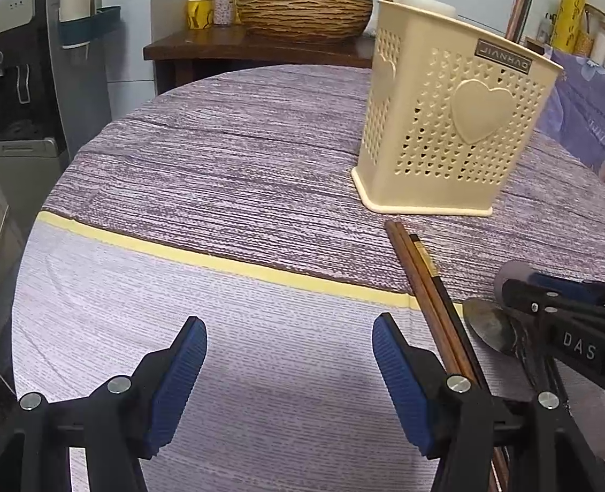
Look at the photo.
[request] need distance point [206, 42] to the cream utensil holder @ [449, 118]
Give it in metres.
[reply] 0.722
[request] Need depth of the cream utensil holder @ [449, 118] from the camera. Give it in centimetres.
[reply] 19.7
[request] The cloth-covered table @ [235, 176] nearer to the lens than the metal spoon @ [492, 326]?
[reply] no
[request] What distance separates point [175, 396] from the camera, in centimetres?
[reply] 8.3
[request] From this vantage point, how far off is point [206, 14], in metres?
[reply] 0.825
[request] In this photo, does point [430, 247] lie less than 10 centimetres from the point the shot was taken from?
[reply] no
